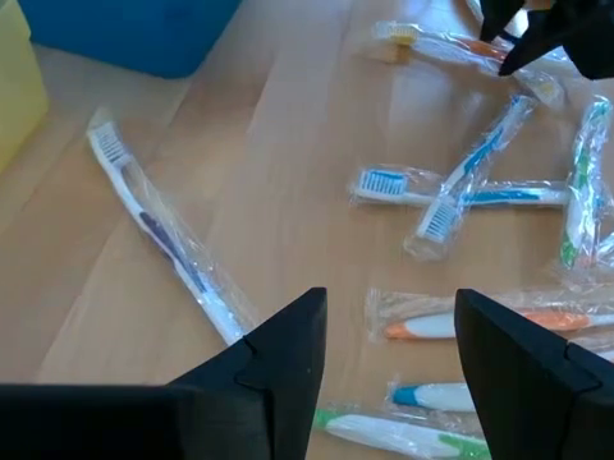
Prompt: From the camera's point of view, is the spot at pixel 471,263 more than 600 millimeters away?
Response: no

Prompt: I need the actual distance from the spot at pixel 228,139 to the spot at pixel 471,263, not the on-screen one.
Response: 172 millimeters

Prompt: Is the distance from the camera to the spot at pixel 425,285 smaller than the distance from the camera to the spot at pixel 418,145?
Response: yes

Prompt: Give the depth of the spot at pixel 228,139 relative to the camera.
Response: 275 millimeters

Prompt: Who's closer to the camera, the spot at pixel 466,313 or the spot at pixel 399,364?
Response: the spot at pixel 466,313

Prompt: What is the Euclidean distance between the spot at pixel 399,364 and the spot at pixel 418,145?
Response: 159 millimeters

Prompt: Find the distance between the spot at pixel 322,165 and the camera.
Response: 272 millimeters

